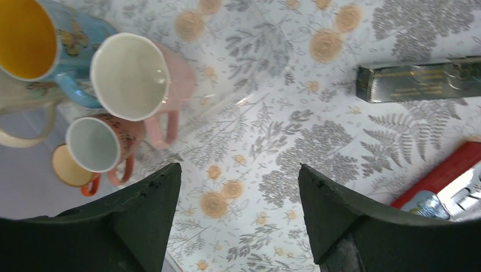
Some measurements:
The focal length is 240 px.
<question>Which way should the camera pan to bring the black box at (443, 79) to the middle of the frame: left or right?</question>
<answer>Right</answer>
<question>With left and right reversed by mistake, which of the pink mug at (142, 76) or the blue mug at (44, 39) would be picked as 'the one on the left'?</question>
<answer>The pink mug</answer>
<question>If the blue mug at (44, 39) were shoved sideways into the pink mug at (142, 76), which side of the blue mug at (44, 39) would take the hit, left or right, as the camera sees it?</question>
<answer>Right</answer>
